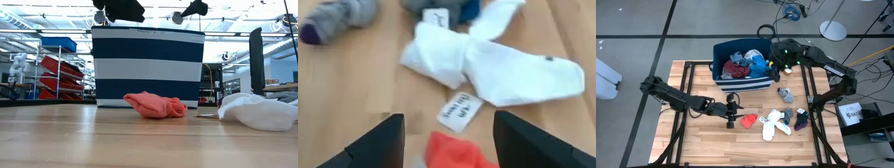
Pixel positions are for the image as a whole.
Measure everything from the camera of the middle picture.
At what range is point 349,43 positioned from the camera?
1.357ft

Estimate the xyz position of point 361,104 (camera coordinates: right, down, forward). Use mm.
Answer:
(-107, 25, 349)

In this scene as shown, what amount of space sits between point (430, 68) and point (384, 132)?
264 mm

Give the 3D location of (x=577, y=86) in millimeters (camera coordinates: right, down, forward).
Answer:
(138, 2, 314)

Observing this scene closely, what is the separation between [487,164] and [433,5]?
9.27 inches

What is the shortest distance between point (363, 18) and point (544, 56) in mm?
257

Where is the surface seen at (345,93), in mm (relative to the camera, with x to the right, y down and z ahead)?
(-131, 12, 361)

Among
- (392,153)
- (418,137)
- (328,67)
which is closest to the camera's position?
(392,153)

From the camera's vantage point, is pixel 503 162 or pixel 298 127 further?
pixel 298 127

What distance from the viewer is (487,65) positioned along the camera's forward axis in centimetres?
34.0

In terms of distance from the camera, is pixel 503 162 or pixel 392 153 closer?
pixel 392 153

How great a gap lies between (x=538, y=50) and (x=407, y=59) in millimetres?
169

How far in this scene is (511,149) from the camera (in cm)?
9.2

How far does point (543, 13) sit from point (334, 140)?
331mm

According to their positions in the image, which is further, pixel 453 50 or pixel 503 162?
pixel 453 50

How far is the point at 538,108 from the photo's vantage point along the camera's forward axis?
0.329 metres

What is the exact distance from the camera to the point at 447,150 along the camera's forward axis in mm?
274

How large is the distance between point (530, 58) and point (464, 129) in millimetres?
120

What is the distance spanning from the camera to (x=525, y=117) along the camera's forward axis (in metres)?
0.323

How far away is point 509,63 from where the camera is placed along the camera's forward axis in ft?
1.136

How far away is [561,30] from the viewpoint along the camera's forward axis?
397mm

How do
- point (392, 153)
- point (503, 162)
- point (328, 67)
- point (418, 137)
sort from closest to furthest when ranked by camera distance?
1. point (392, 153)
2. point (503, 162)
3. point (418, 137)
4. point (328, 67)

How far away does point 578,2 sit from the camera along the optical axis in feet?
1.407
